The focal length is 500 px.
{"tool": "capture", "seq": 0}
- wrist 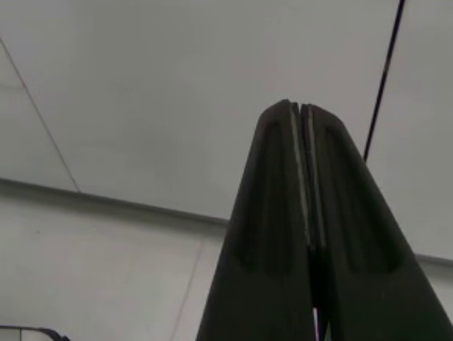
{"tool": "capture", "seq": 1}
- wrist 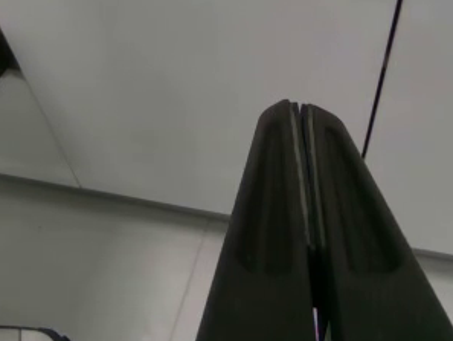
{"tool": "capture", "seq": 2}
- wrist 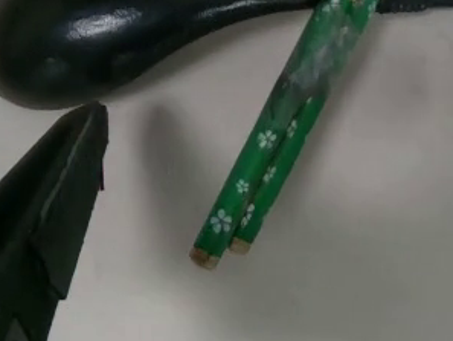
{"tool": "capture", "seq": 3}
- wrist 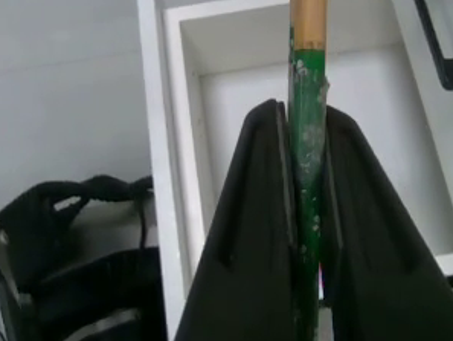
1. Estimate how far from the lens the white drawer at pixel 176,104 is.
Depth: 547 mm.
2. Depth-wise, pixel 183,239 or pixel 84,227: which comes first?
Pixel 183,239 is the nearer one.
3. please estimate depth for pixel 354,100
641 mm.
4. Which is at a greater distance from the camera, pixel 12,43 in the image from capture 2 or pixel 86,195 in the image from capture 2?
Pixel 12,43 in the image from capture 2, by depth.
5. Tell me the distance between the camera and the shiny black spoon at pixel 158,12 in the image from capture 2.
Close to 139 mm.
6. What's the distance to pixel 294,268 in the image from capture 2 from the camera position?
Estimated at 180 mm.
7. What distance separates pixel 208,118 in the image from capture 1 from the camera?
Somewhere near 564 mm.
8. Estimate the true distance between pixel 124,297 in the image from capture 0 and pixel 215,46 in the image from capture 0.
About 453 mm apart.
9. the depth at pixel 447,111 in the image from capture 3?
Its depth is about 383 mm.
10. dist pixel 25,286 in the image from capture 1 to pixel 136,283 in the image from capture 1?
approx 167 mm
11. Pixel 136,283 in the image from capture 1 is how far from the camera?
Depth: 784 mm.
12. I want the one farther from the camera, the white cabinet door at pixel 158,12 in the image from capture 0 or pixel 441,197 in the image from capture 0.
That would be pixel 441,197 in the image from capture 0.
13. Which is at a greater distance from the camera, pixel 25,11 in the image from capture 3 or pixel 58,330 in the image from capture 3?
I'd go with pixel 25,11 in the image from capture 3.
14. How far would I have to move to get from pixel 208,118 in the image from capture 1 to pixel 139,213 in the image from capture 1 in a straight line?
The distance is about 338 mm.
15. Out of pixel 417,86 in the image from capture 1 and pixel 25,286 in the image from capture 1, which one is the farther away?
Pixel 25,286 in the image from capture 1 is more distant.
